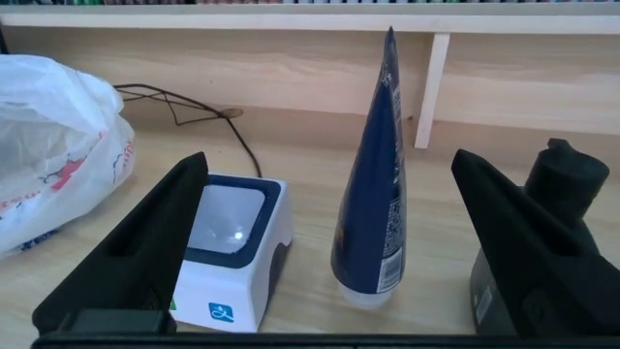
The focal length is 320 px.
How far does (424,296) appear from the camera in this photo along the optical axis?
0.26 m

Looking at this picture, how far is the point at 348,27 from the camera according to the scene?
40.1cm

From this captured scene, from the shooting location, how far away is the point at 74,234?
0.33 metres

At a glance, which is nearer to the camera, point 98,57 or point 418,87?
point 418,87

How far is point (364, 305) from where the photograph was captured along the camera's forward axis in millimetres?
253

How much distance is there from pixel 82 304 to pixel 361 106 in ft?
1.70

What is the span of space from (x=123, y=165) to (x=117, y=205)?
47 millimetres

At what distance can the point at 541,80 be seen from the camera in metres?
0.46

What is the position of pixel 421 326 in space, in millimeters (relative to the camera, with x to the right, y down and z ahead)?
(84, 112, 237)

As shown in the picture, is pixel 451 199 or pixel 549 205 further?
pixel 451 199

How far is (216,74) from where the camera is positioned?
0.59 m

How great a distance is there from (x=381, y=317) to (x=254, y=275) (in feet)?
0.34

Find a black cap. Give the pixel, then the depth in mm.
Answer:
(567,174), 162 mm

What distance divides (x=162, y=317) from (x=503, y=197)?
0.10 m

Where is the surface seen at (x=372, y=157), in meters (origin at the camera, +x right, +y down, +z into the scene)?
(0.032, -0.009, 0.161)

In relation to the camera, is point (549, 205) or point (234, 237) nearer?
point (549, 205)

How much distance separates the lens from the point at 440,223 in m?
0.33

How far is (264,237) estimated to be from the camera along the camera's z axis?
0.24 m
